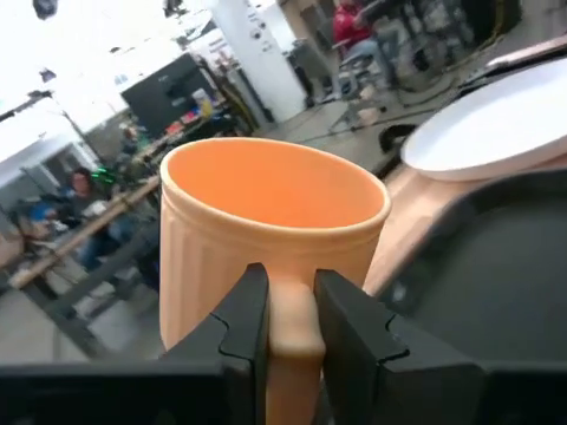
Is the spot at pixel (79, 71) set back farther from the camera than the spot at pixel (206, 154)? yep
What's the distance from my viewpoint to the spot at pixel (125, 354) in m? Digits only. 2.6
Report the depth value at the spot at pixel (124, 197). (in m) Digits only. 2.9
Say whether the spot at pixel (502, 19) is located less than 7 meters from the camera that shot this. yep
Does the gap between the lens and the spot at pixel (258, 30) exceed 3 meters? yep
how far the spot at pixel (258, 30) from the spot at pixel (362, 148)
(in m) Digits only. 2.3
